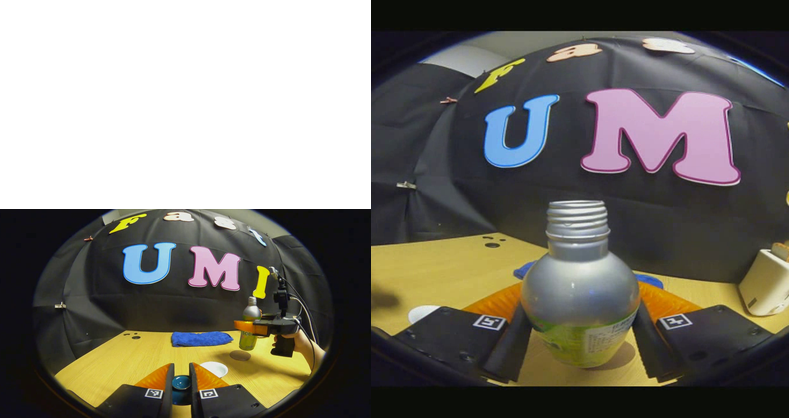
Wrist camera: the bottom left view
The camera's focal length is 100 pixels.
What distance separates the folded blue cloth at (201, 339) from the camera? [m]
0.500 m
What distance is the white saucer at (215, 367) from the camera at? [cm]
21.3 cm
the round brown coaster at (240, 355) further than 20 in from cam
no
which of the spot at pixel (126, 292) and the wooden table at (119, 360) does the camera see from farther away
the spot at pixel (126, 292)
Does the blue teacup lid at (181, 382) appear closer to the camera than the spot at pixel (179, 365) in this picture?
yes
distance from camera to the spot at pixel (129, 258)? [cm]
44.1 cm
